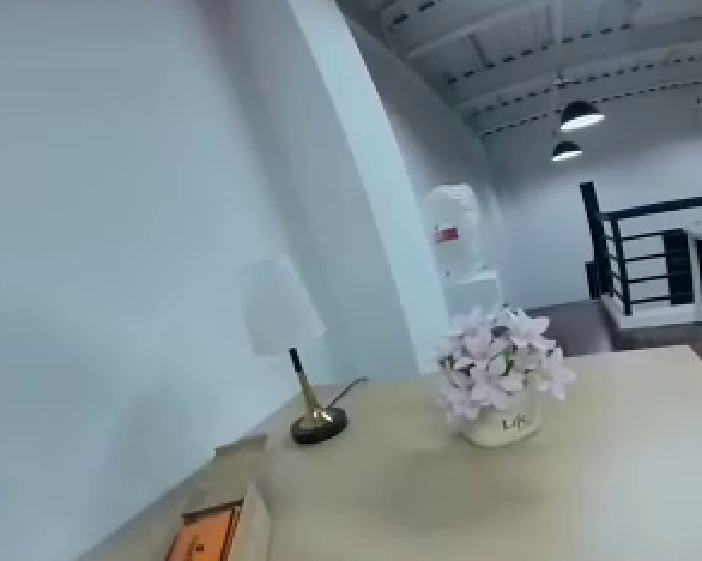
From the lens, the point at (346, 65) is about 147 centimetres away.
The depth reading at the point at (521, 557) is 28 centimetres.
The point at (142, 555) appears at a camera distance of 40 centimetres.
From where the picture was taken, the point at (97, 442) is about 54 centimetres away.
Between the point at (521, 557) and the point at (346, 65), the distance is 165 centimetres.
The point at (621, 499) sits 31 centimetres from the camera.
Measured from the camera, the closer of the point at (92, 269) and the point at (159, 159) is the point at (92, 269).
